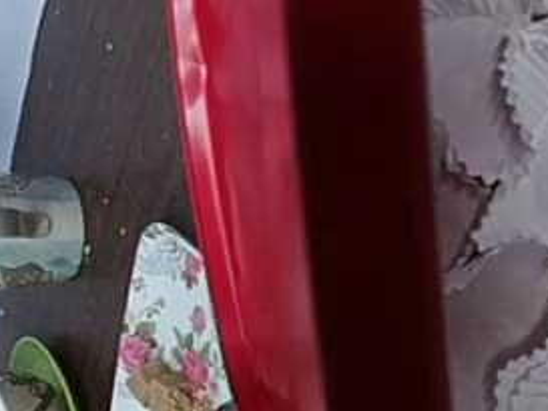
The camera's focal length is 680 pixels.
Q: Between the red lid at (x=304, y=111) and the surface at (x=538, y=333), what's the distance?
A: 17.4 cm
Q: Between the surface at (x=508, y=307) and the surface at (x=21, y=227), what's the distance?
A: 32.9 cm
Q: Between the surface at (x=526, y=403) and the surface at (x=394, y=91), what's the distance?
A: 17.7 cm
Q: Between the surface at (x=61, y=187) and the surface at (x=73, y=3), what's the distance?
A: 14.1 cm
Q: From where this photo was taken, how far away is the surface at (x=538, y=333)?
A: 19.4 cm
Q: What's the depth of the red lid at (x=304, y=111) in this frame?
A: 4.6 cm
